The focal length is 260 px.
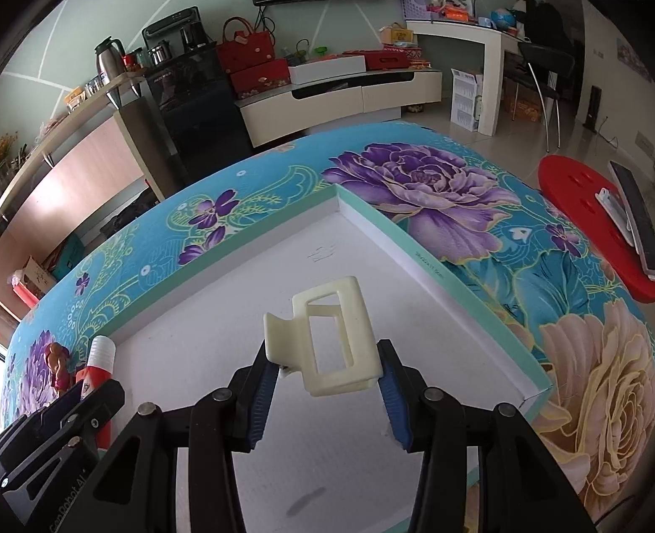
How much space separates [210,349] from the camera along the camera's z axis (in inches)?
6.82

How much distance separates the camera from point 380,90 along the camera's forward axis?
1193mm

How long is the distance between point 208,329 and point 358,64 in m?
1.491

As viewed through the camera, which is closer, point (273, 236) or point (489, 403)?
point (489, 403)

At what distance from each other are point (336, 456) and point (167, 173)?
1255mm

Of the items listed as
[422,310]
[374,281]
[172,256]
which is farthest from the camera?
[172,256]

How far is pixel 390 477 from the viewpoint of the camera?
104 mm

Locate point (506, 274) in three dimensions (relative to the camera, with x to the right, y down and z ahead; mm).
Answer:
(141, 5, 167)

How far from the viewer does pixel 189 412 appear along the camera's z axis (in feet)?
0.224

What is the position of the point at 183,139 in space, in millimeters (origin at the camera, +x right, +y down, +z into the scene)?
(-640, -582, 926)

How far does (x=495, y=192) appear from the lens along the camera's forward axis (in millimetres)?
230

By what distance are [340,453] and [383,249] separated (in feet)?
0.500

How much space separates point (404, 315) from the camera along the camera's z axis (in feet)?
0.548

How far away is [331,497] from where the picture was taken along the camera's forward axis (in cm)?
10.1

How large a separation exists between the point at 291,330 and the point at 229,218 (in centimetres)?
19.4

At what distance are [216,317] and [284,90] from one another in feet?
4.103

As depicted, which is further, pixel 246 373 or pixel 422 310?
pixel 422 310

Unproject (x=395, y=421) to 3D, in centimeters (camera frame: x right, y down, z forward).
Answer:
(2.3, 5.2, 7.4)

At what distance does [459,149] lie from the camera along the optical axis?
0.300 m

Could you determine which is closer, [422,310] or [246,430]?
[246,430]

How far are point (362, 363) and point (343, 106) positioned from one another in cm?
140.8

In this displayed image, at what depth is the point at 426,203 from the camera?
23.3 centimetres

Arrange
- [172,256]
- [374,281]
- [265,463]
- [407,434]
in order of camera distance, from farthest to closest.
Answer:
[172,256], [374,281], [265,463], [407,434]
